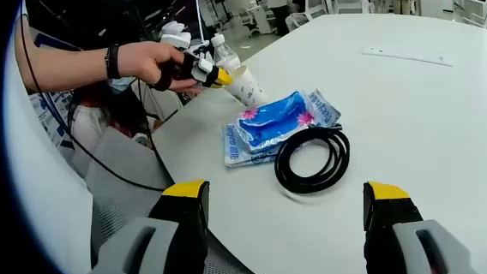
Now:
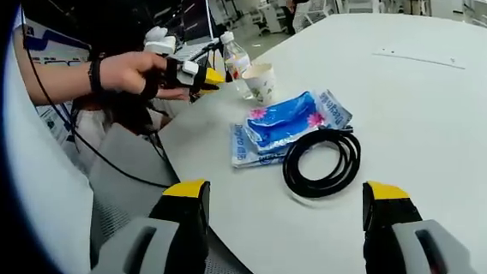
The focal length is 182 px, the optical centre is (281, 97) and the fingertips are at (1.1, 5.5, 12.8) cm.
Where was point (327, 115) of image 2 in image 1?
[317, 114]
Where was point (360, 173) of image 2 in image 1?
[350, 169]
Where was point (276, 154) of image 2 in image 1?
[268, 153]
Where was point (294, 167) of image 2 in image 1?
[285, 165]
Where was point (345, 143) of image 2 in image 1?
[334, 140]
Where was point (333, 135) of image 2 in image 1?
[322, 133]
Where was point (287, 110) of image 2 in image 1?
[277, 109]
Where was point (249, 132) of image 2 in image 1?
[240, 132]
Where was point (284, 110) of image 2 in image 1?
[274, 110]
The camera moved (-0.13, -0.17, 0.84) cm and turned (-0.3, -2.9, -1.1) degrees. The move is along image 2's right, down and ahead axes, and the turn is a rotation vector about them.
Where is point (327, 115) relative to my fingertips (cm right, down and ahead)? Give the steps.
Match in image 1: (317, 114)
Lens distortion: small
Without the rotation = (317, 114) rotated by (0.3, 2.9, 1.1) degrees = (326, 114)
Disparity in x = 326 - 327 = -1 px, too small to triangulate
Depth ~ 30.9 cm
Right of the camera ~ 8.1 cm
Down from the camera ~ 3.1 cm
From the fingertips = (right, down, depth) - fingertips = (8.1, 3.1, 30.9) - (1.1, 5.5, 12.8) = (7.0, -2.4, 18.1) cm
Between the fingers? no
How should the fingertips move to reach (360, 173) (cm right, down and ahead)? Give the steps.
Match in image 1: (350, 169)
Lens distortion: too large to triangulate
Depth ~ 21.5 cm
Right of the camera ~ 10.8 cm
Down from the camera ~ 10.4 cm
From the fingertips = (right, down, depth) - fingertips = (10.8, 10.4, 21.5) - (1.1, 5.5, 12.8) = (9.7, 4.9, 8.7) cm
Between the fingers? no
